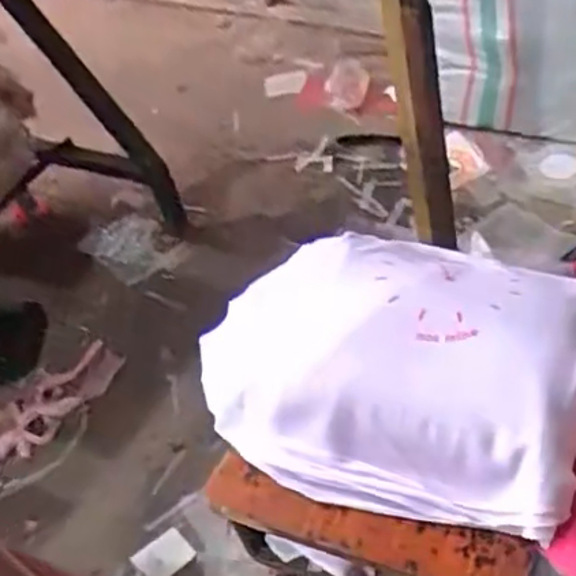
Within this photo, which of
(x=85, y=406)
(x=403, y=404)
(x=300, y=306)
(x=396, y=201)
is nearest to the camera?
(x=403, y=404)

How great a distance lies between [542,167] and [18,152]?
1475 millimetres

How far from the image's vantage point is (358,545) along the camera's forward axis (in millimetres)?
767

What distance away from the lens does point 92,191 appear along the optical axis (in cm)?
240.1

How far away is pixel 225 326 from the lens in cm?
89.5

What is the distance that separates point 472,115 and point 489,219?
0.563 meters

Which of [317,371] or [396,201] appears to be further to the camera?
[396,201]

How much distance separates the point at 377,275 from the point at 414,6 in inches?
28.85

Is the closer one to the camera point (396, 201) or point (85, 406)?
point (85, 406)

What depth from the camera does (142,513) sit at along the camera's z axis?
1826 millimetres

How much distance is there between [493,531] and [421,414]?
0.459 feet

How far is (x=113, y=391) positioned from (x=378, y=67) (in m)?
1.485

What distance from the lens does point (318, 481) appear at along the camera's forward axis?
0.818m

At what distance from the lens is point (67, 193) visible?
2.423m

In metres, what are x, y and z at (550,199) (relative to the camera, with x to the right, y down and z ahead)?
(0.782, -0.263, 2.251)

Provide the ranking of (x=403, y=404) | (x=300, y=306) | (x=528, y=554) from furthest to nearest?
(x=300, y=306)
(x=403, y=404)
(x=528, y=554)

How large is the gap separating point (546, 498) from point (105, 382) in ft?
4.918

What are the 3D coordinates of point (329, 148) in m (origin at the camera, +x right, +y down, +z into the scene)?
(0.148, -0.451, 2.627)

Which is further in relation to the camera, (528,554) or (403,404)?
(403,404)

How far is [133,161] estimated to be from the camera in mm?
2315

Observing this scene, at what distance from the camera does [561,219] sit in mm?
2201

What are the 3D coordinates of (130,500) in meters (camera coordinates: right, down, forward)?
(-0.361, 0.499, 1.847)

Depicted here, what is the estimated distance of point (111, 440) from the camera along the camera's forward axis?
80.43 inches
